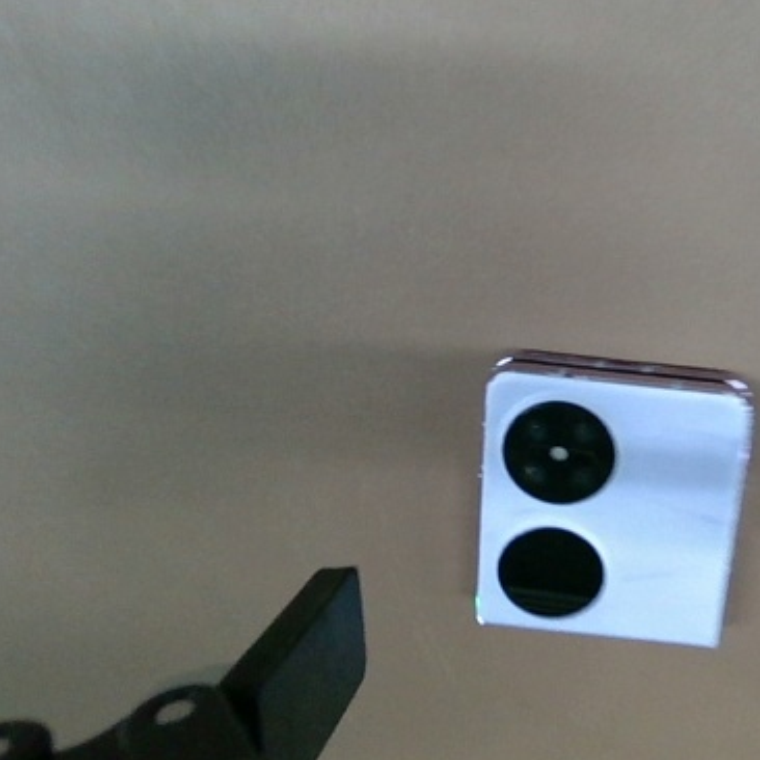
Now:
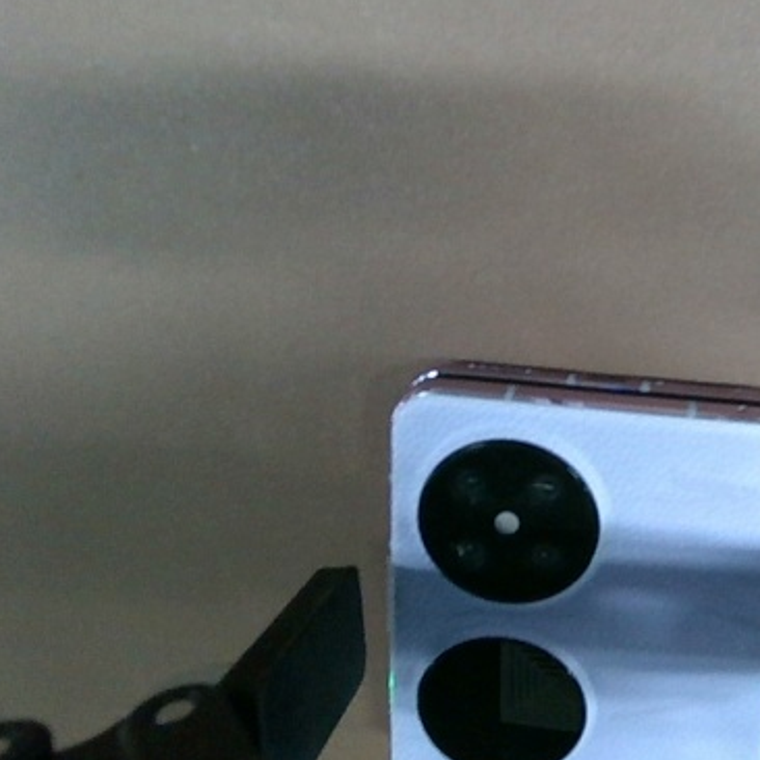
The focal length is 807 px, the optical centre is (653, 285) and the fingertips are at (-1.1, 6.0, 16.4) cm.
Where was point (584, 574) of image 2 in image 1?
[606, 486]
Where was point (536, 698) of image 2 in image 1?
[573, 566]
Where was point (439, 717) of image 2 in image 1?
[510, 578]
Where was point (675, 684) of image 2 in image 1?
[663, 557]
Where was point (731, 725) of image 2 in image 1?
[699, 587]
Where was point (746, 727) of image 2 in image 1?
[708, 588]
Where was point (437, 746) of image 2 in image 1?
[508, 597]
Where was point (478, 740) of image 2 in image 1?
[534, 593]
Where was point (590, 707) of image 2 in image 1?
[607, 571]
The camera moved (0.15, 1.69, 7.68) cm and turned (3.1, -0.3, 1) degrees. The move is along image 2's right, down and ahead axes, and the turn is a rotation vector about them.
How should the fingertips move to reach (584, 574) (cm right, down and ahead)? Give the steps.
In image 1: (606, 486)
Lens distortion: small
With the camera's turn undone = (606, 486) rotated by (-3.1, 0.3, -1) degrees = (614, 534)
Shift in y = 534 − 574 = -40 px
Pixels from centre = 534 − 285 = 249 px
Depth = (focal length × move down − pixels from centre × move ahead) ÷ shift = (807 × 1.69 − 249 × 7.68) ÷ (-40) = (1363.83 − 1912.32) ÷ (-40) = -548.49 ÷ (-40) = 13.7 cm
Right of the camera = (x − centre x) × depth ÷ focal length = (584 − 653) × 13.7 ÷ 807 = -1.2 cm
Down from the camera = (y − centre y) × depth ÷ focal length = (574 − 285) × 13.7 ÷ 807 = 4.9 cm
Offset = (right, down, depth) − fingertips = (-1.2, 4.9, 13.7) − (-1.1, 6.0, 16.4) = (-0.1, -1.1, -2.7) cm
Between the fingers? maybe
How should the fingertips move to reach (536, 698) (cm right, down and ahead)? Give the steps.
In image 1: (573, 566)
Lens distortion: small
With the camera's turn undone = (573, 566) rotated by (-3.1, 0.3, -1) degrees = (581, 617)
Shift in y = 617 − 698 = -81 px
Pixels from centre = 617 − 285 = 332 px
Depth = (focal length × move down − pixels from centre × move ahead) ÷ shift = (807 × 1.69 − 332 × 7.68) ÷ (-81) = (1363.83 − 2549.76) ÷ (-81) = -1185.93 ÷ (-81) = 14.6 cm
Right of the camera = (x − centre x) × depth ÷ focal length = (536 − 653) × 14.6 ÷ 807 = -2.1 cm
Down from the camera = (y − centre y) × depth ÷ focal length = (698 − 285) × 14.6 ÷ 807 = 7.5 cm
Offset = (right, down, depth) − fingertips = (-2.1, 7.5, 14.6) − (-1.1, 6.0, 16.4) = (-1.0, 1.5, -1.8) cm
Between the fingers? maybe
